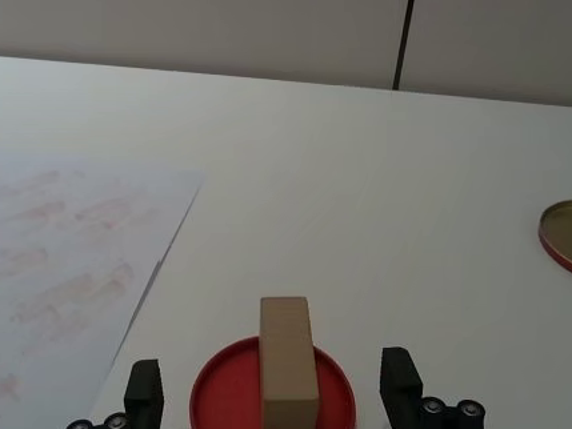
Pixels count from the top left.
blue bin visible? No
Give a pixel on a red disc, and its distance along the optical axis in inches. (220, 412), 8 inches
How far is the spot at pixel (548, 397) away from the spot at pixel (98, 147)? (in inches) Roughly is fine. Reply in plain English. Straight-line distance, the spot at pixel (548, 397) to the spot at pixel (98, 147): 11 inches.
